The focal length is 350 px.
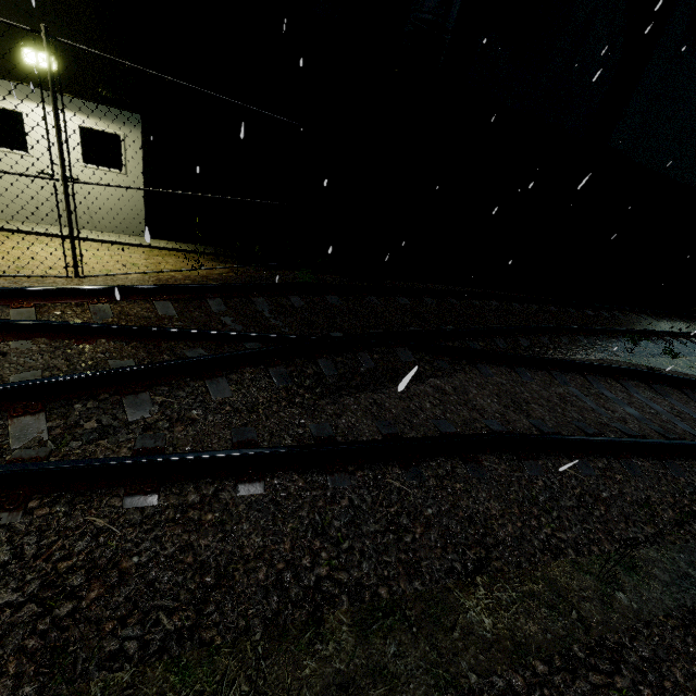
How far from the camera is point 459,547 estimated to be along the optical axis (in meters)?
2.79

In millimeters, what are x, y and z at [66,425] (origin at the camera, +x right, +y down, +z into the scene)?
(-2277, 630, 2818)

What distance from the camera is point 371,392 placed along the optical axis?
4359mm

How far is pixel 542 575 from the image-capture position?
2812 millimetres

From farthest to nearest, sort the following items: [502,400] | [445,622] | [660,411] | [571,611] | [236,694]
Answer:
[660,411]
[502,400]
[571,611]
[445,622]
[236,694]

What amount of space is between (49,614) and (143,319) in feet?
11.2

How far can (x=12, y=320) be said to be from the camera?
362 cm

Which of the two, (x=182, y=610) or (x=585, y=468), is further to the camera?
(x=585, y=468)

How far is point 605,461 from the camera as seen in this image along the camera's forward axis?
413 cm

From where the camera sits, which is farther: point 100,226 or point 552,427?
point 100,226

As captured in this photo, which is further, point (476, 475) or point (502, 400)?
point (502, 400)

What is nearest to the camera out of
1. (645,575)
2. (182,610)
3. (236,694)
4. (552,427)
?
(236,694)

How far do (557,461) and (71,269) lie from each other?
25.7ft

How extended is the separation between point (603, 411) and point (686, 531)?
7.34ft

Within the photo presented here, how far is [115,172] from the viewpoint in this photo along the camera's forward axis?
7.42 metres

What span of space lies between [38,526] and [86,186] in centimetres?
780

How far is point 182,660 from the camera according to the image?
1.88m

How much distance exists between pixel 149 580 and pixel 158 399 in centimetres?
161

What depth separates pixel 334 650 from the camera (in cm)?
207

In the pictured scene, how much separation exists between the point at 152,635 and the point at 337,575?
1.11 meters

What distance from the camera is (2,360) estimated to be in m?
3.32

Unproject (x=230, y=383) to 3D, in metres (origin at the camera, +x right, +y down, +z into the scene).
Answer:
(-1.26, 0.38, 3.73)

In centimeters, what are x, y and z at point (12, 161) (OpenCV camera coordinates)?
(-653, -363, 677)
